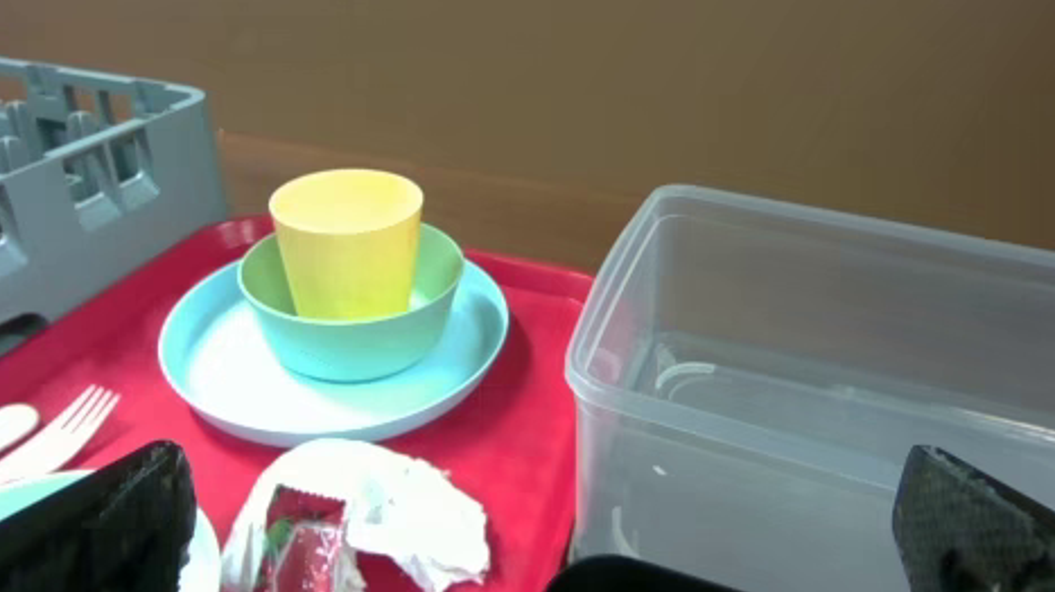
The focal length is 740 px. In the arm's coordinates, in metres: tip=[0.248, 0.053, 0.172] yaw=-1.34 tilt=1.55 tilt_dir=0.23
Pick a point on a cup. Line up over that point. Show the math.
Cup: at (346, 240)
Going straight down, the gripper lands: below the picture
Error right in the picture ≈ -0.089 m
Error up in the picture ≈ 0.241 m
Picture right, in the arm's axes = (cos(yaw), sin(yaw)) = (cos(-1.34), sin(-1.34)) = (0.229, -0.973)
Picture up, in the arm's axes = (-sin(yaw), cos(yaw)) = (0.973, 0.229)
Move = error right * picture right + error up * picture up = -0.089 * (0.229, -0.973) + 0.241 * (0.973, 0.229) = (0.214, 0.142) m
Goal = tip + move = (0.248, 0.053) + (0.214, 0.142) = (0.462, 0.195) m
Distance to move = sqrt(0.214^2 + 0.142^2) = 0.257 m
Lined up to begin with (within 0.02 m)? 0.257 >= 0.02, so no
